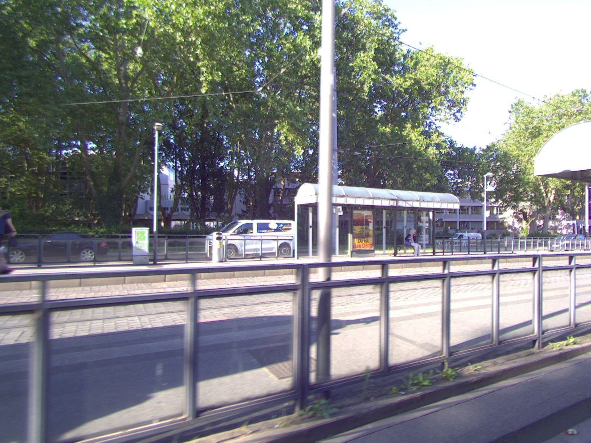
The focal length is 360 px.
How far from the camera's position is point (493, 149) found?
4997 cm

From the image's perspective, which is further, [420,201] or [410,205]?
[410,205]

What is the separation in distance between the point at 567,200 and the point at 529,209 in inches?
475

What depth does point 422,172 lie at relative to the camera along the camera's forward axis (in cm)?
2890

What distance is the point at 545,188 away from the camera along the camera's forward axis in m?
48.8

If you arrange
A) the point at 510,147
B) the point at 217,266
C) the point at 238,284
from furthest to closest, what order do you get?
1. the point at 510,147
2. the point at 217,266
3. the point at 238,284

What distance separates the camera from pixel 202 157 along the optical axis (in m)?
37.9

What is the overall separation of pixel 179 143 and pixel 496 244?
28866 mm

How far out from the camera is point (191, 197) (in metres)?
37.5

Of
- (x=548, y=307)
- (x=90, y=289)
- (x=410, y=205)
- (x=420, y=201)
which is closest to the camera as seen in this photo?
(x=548, y=307)

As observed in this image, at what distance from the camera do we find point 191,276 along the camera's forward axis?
10.7 m

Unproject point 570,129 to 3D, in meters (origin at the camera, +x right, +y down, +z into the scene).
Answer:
(4.70, -1.52, 6.00)

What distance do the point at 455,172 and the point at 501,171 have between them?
1745cm

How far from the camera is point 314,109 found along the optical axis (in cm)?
268

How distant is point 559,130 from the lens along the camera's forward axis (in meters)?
6.12

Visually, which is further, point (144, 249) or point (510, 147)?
point (510, 147)

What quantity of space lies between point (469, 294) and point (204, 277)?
7.18m

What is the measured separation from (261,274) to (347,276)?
2715 millimetres

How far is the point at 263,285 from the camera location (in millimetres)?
9528

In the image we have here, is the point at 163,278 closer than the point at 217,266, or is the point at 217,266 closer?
the point at 163,278

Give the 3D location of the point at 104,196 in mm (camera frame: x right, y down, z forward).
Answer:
(-12922, -1627, 25432)

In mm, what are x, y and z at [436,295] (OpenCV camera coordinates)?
(2540, 1282, 6414)

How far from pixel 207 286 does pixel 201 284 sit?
464 mm
